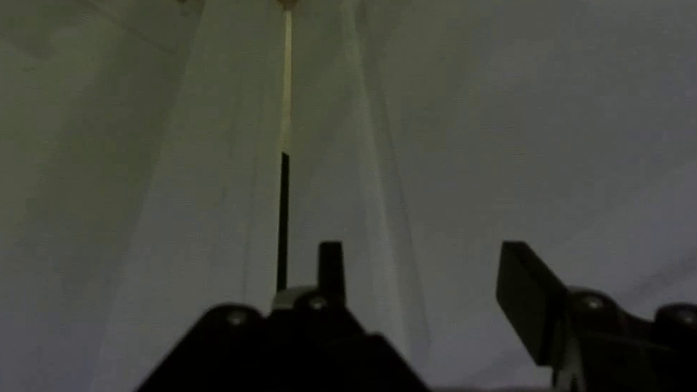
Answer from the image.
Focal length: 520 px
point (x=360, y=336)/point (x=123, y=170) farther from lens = point (x=123, y=170)
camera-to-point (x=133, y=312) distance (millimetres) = 400
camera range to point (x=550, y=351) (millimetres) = 134
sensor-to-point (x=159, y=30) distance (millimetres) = 872
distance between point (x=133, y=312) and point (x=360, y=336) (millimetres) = 348
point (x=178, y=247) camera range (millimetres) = 469
